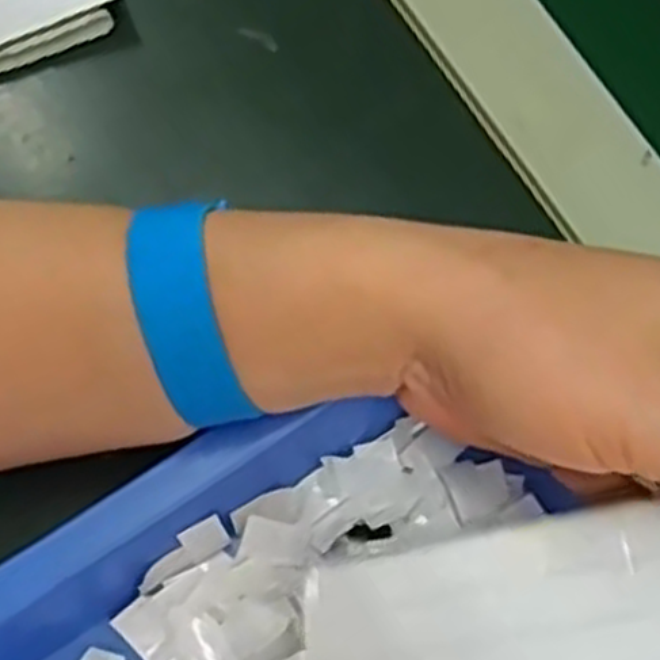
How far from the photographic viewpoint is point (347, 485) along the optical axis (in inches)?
12.51

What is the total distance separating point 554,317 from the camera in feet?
0.77

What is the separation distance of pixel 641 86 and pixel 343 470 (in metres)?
0.19

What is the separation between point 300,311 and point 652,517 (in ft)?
0.32

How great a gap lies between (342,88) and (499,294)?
0.15 meters

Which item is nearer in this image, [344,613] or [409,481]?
[344,613]

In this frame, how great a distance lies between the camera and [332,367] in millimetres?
268

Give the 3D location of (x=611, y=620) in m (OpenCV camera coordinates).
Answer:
(0.066, 0.068, 0.248)

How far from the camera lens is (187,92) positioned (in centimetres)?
36.8

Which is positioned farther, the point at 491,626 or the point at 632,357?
the point at 491,626

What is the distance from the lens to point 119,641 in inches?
12.07

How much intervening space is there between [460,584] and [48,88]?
22.0cm

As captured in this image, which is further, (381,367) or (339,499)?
(339,499)

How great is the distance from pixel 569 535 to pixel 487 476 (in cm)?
6.4

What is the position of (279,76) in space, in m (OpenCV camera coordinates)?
(-0.017, -0.087, 0.371)

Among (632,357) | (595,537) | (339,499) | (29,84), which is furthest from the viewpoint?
(29,84)

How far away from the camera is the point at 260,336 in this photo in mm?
262

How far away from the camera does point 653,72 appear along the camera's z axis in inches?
15.41

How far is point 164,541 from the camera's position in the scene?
300mm

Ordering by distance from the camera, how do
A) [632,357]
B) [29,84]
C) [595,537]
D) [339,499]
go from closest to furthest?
[632,357]
[595,537]
[339,499]
[29,84]

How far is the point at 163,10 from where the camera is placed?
0.38 meters

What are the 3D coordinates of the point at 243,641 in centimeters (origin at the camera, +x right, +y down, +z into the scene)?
(-2.5, 9.0, 30.6)

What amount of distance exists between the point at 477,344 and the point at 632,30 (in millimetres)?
208
